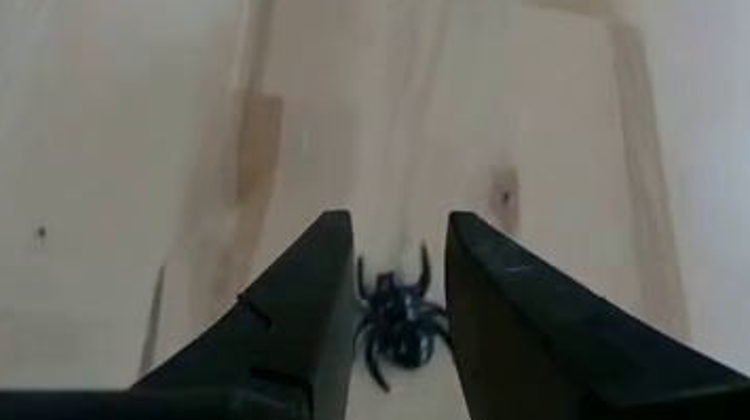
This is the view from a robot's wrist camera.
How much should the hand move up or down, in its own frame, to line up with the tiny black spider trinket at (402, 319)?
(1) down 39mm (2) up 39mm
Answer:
1
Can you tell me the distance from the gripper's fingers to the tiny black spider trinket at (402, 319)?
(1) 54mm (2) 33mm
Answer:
1
